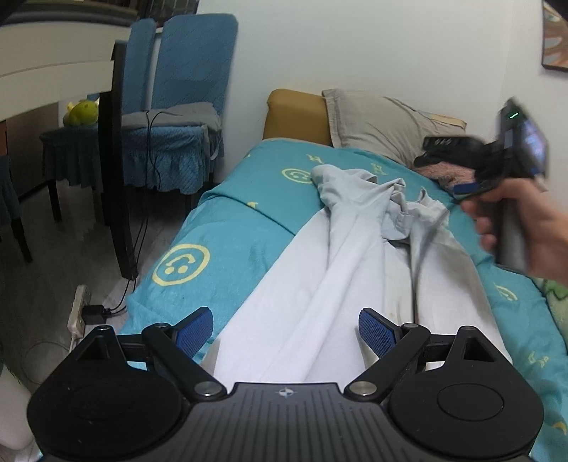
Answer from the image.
Question: Which one is deeper in the image, the power strip at x=80, y=309 or pixel x=258, y=127?
Answer: pixel x=258, y=127

Question: Which one is deeper in the image, the pale grey T-shirt at x=320, y=284 or pixel x=130, y=128?
Answer: pixel x=130, y=128

Question: Which one is deeper in the image, the teal smiley-print bed sheet at x=220, y=227 or pixel x=209, y=27?
Answer: pixel x=209, y=27

Question: Which one is deeper in the image, pixel x=305, y=122 or the dark table leg at x=117, y=171?
Answer: pixel x=305, y=122

Question: Which one is deeper in the image, pixel x=355, y=77 or pixel x=92, y=180?
Answer: pixel x=355, y=77

Question: At what distance from the camera does pixel x=427, y=318 appear (cm)?
Answer: 23.0

Question: Measure the teal smiley-print bed sheet at x=220, y=227 to the power strip at x=80, y=309, straight line. Report lengths in cm.
Answer: 53.4

